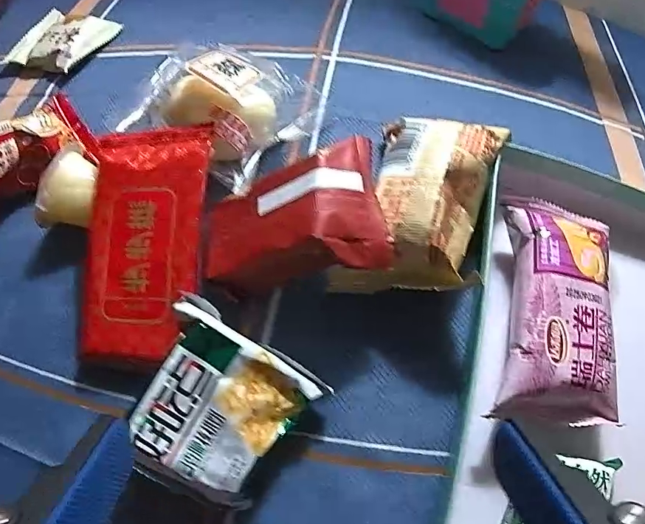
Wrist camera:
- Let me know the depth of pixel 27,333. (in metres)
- 0.196 metres
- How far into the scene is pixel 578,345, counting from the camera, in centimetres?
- 16.2 centimetres
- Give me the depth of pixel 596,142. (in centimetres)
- 25.8 centimetres
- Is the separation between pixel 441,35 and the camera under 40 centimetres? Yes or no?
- Yes
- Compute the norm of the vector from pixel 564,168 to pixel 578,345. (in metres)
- 0.098 metres
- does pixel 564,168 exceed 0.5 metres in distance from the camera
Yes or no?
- No
